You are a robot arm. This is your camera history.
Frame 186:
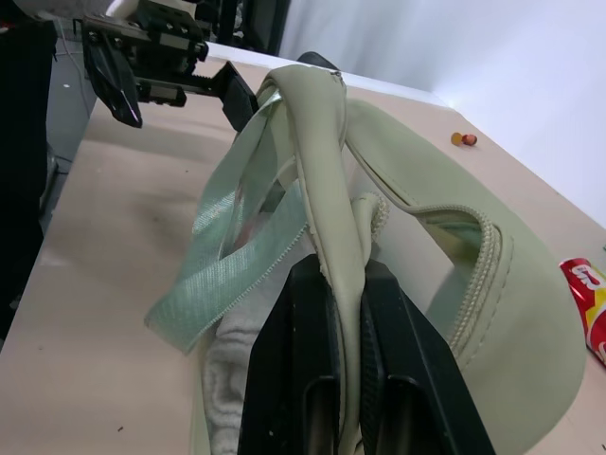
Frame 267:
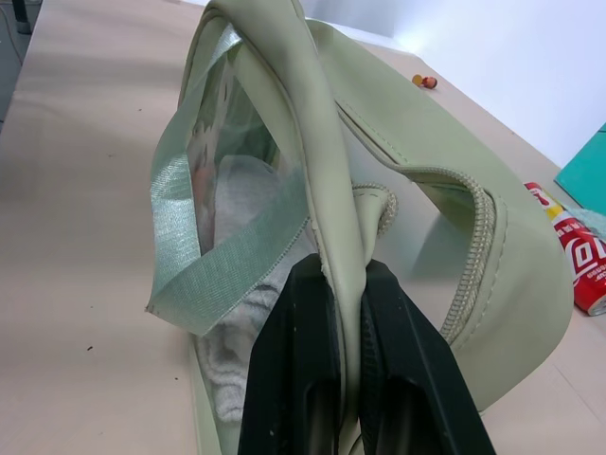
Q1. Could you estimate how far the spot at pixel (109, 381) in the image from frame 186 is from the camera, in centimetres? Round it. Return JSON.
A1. {"result_cm": 22}

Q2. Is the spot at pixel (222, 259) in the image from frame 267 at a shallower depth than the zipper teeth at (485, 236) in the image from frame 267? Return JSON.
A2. {"result": false}

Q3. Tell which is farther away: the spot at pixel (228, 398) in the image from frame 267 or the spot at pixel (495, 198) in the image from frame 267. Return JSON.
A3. {"result": "spot at pixel (228, 398) in the image from frame 267"}

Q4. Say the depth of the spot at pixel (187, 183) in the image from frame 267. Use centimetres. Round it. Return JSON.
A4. {"result_cm": 18}

